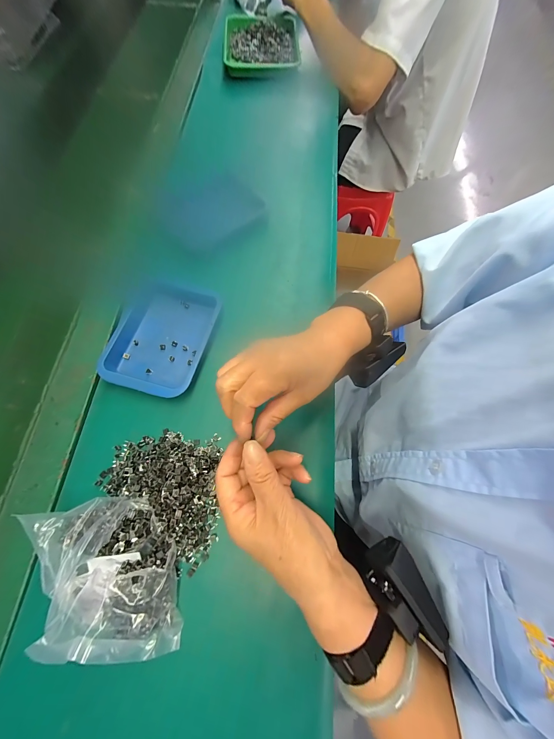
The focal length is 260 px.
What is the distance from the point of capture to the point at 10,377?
33.5cm

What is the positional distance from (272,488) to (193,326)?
25.0cm

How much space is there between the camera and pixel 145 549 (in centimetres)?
25.7

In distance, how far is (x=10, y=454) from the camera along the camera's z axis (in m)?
0.313

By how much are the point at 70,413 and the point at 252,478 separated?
257 mm

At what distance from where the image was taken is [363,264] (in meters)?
1.049

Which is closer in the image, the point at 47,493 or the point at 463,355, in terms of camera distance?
the point at 463,355

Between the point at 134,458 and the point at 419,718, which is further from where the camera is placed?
the point at 134,458

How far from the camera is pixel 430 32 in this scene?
1.828ft

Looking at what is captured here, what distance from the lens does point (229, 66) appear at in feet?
1.816

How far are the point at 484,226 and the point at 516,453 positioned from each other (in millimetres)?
203

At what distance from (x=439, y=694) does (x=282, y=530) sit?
165 mm

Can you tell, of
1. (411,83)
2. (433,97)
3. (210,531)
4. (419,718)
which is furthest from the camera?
(433,97)

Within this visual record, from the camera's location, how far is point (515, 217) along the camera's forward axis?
21.9cm

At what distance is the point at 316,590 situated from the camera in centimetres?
17.9

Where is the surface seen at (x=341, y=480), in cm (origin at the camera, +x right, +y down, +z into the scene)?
(9.7, 16.7, 39.3)

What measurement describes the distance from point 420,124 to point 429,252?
0.769m

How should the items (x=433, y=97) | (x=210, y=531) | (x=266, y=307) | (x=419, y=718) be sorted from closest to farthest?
1. (x=419, y=718)
2. (x=210, y=531)
3. (x=266, y=307)
4. (x=433, y=97)

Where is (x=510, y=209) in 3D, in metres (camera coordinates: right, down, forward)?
(0.202, -0.139, 0.226)

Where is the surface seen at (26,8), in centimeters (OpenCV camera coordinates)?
(-55.1, -79.3, 57.4)

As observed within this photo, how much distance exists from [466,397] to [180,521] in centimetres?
29.5

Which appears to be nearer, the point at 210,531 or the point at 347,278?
the point at 210,531

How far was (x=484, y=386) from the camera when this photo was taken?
0.659ft
